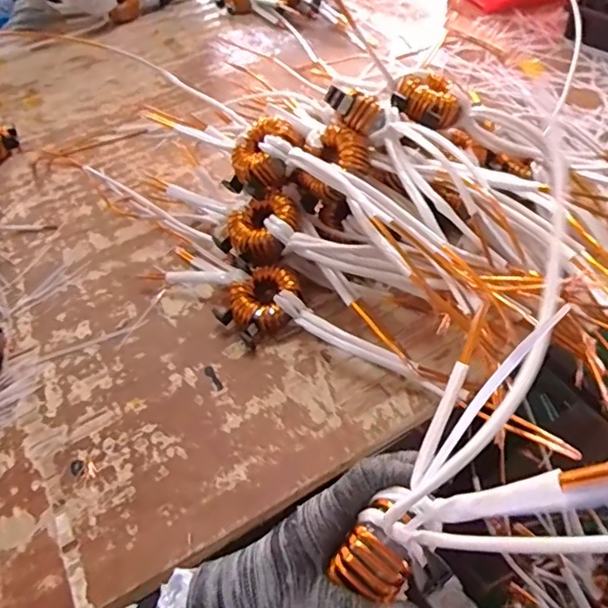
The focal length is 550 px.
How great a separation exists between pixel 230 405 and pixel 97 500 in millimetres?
145

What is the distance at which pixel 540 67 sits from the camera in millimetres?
931

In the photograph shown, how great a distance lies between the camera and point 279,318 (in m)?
0.579

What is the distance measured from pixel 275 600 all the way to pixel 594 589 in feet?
2.032

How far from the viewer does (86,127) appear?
89.7cm

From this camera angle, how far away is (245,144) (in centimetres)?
61.6

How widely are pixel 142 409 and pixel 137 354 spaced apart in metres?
0.071

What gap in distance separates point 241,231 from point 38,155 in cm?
42.4

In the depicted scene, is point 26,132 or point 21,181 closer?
point 21,181

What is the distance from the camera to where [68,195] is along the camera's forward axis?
2.567ft

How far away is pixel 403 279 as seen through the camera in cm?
53.5

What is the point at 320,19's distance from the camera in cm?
105.9

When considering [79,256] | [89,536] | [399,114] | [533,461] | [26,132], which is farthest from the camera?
[26,132]

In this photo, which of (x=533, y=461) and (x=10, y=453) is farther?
(x=533, y=461)

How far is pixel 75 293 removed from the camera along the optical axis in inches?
25.97

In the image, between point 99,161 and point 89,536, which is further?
point 99,161

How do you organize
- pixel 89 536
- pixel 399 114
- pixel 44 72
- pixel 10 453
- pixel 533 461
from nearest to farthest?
pixel 89 536 < pixel 10 453 < pixel 399 114 < pixel 533 461 < pixel 44 72

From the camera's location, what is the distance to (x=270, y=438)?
51.5 centimetres

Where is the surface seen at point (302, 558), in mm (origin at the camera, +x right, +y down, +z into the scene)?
(-1, 147, 316)

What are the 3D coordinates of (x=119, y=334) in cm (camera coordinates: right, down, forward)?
(-20.5, 3.3, 61.0)

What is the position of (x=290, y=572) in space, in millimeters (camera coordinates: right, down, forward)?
(-8, 152, 311)

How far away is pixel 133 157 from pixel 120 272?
236 mm

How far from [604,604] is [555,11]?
101.4 cm
